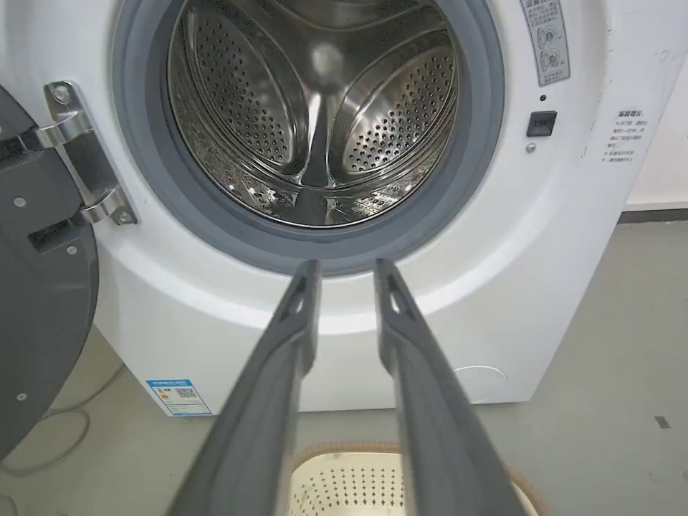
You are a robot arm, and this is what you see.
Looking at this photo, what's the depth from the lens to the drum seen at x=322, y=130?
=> 702 mm
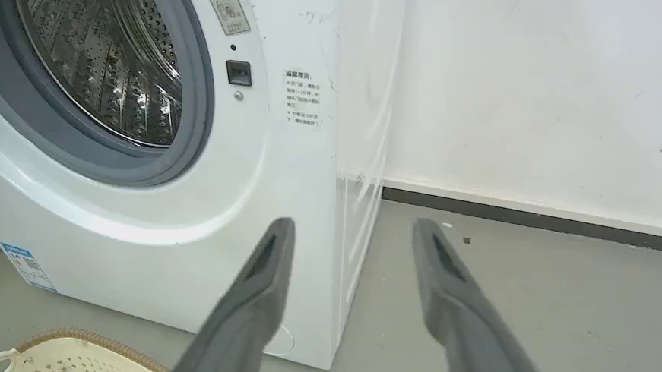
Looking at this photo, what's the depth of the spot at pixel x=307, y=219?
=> 402 mm
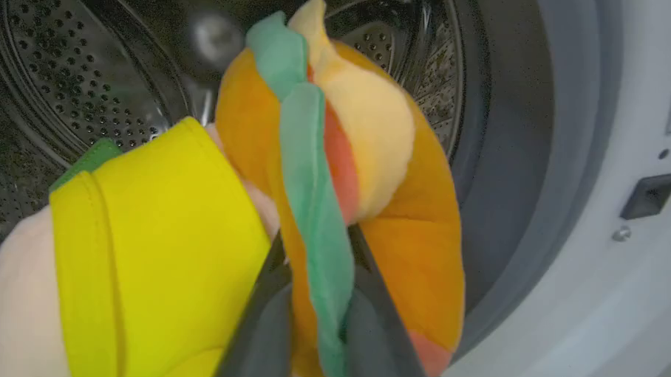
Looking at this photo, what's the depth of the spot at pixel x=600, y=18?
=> 103 mm
